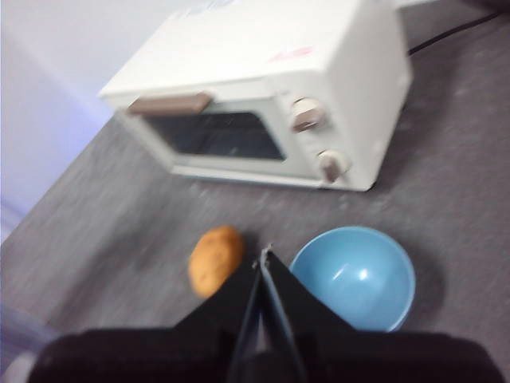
Prompt: Is the gripper going to be short of the cream TOSHIBA oven located at column 284, row 92 even after moving 10 cm in the direction it points? Reply YES or NO.
Response: YES

Prompt: How far apart sideways are the gripper tips and the cream TOSHIBA oven located at column 284, row 92, and in what direction?
Response: right by 2.3 cm

Prompt: How far is the blue bowl located at column 355, row 269 in front of your fingers, counting only the direction they point?
Response: roughly 22.0 cm

Prompt: Tell the distance of the fingers tips to the tan-orange potato located at column 217, row 255.
Response: roughly 31.1 cm

Prompt: how far is the blue bowl located at column 355, row 269 off the gripper centerline, left or right?
Response: right by 10.3 cm

